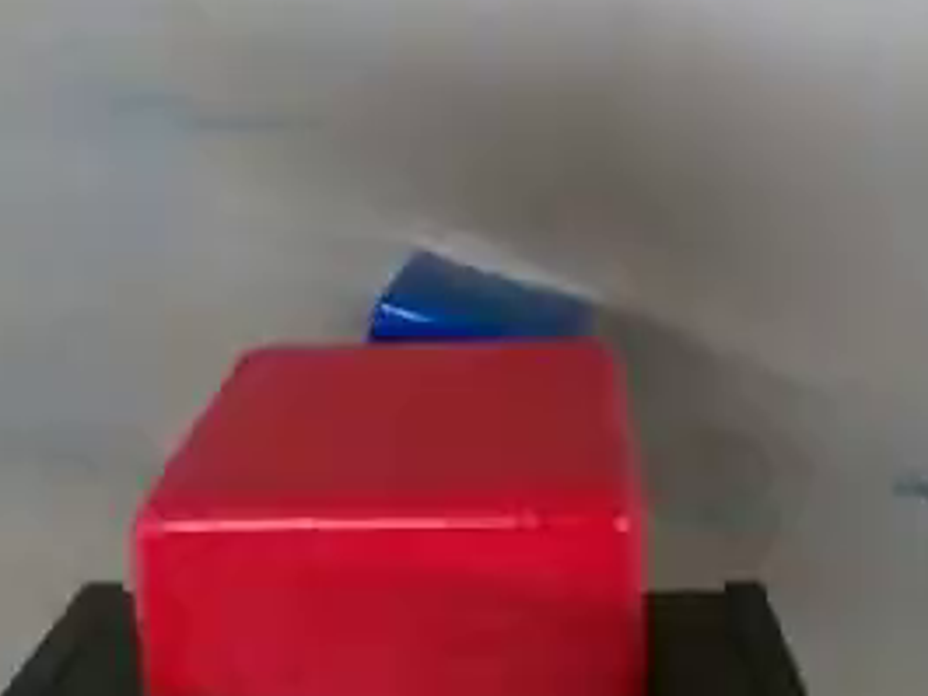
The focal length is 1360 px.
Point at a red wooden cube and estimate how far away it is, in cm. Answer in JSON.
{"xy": [393, 613], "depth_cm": 11.7}
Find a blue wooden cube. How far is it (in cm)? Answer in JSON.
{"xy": [460, 299], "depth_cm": 21.3}
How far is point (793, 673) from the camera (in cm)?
12.0
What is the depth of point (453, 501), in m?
0.12
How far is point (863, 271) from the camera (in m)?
0.23
